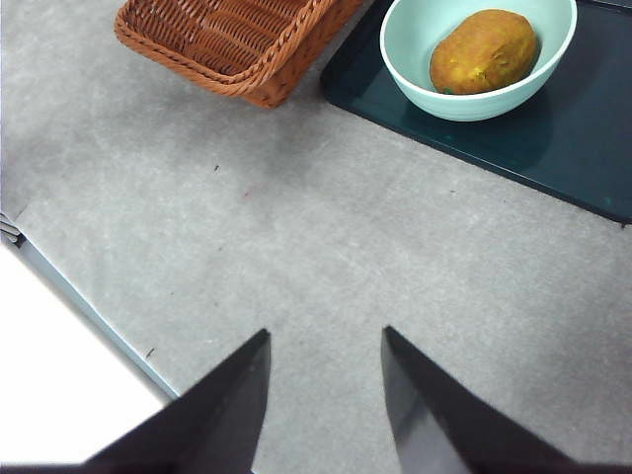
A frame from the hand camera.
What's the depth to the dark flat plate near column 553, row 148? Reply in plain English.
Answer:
The estimated depth of the dark flat plate near column 553, row 148 from the camera is 29.8 centimetres.
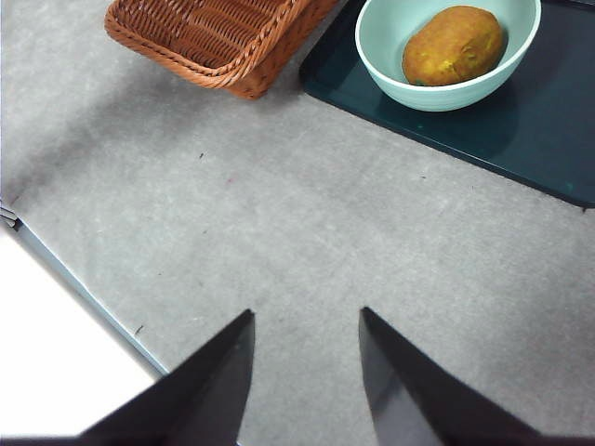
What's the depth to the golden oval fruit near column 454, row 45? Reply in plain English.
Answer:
The estimated depth of the golden oval fruit near column 454, row 45 from the camera is 28.7 centimetres.
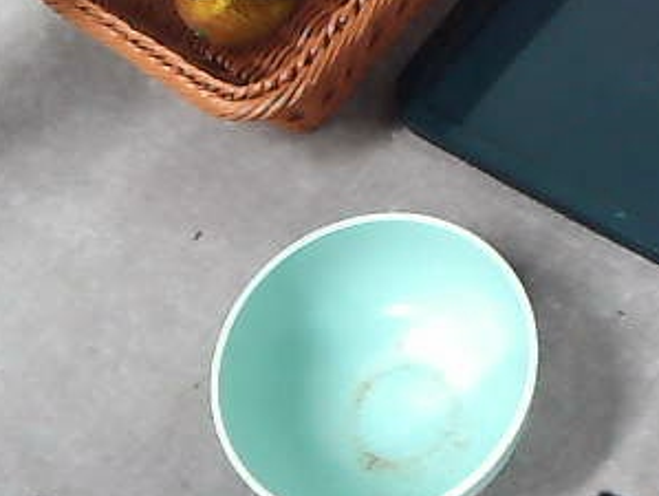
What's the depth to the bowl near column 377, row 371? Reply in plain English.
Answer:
The estimated depth of the bowl near column 377, row 371 from the camera is 40.6 centimetres.
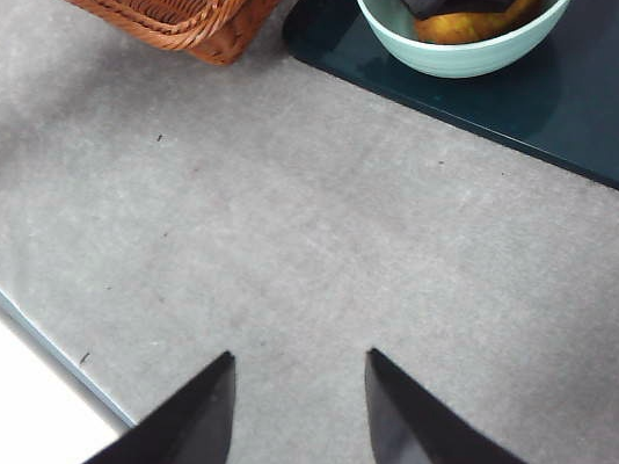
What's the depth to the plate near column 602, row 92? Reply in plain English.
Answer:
The estimated depth of the plate near column 602, row 92 from the camera is 29.5 centimetres.
